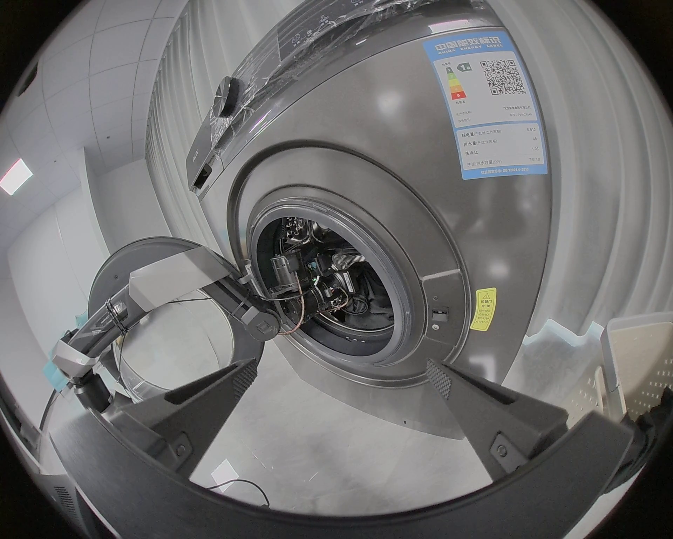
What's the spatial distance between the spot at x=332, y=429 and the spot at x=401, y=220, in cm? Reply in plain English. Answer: The vector from the spot at x=332, y=429 to the spot at x=401, y=220 has a length of 64.0 centimetres.
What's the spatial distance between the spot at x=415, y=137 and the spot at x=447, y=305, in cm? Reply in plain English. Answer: The vector from the spot at x=415, y=137 to the spot at x=447, y=305 has a length of 16.4 centimetres.
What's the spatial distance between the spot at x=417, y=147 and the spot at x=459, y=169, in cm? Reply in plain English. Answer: The vector from the spot at x=417, y=147 to the spot at x=459, y=169 has a length of 3.6 centimetres.
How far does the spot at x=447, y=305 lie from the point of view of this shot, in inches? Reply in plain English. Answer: The spot at x=447, y=305 sits 6.9 inches from the camera.
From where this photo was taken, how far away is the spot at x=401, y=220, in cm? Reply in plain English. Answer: The depth of the spot at x=401, y=220 is 16.2 centimetres.
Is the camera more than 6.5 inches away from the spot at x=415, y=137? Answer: No.
